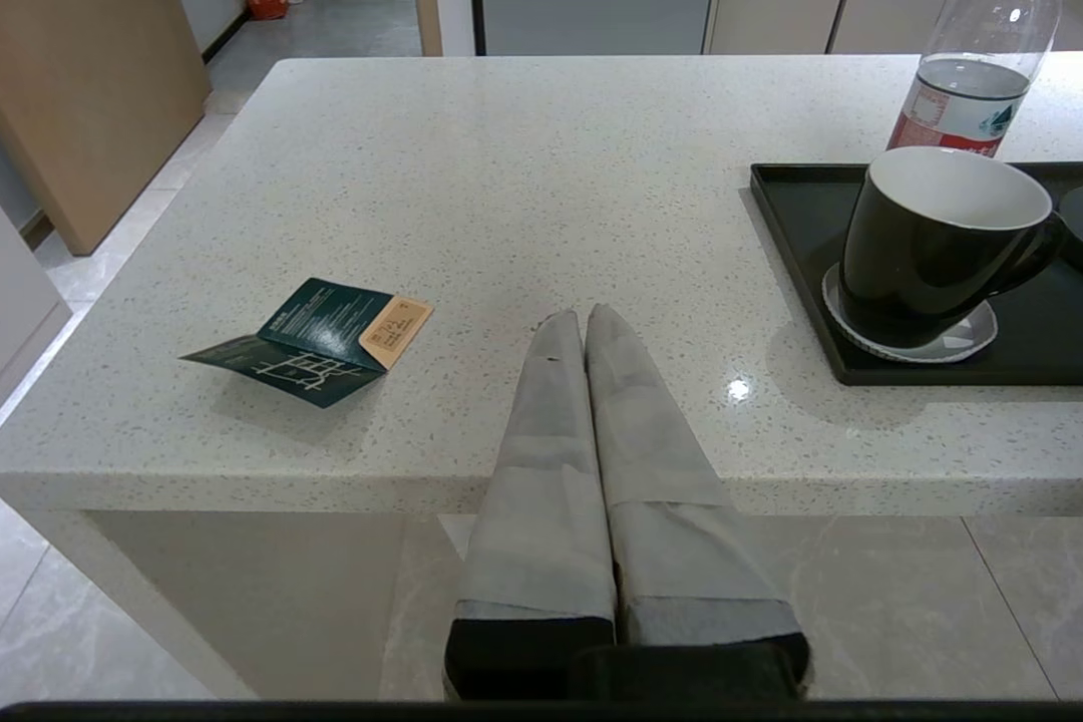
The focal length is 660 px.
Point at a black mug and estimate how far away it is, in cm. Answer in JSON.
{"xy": [956, 237], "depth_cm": 33.5}
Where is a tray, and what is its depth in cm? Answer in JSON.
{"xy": [1080, 334], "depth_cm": 41.8}
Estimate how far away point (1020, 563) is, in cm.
117.9
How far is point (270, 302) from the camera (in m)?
0.456
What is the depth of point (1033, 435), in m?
0.365
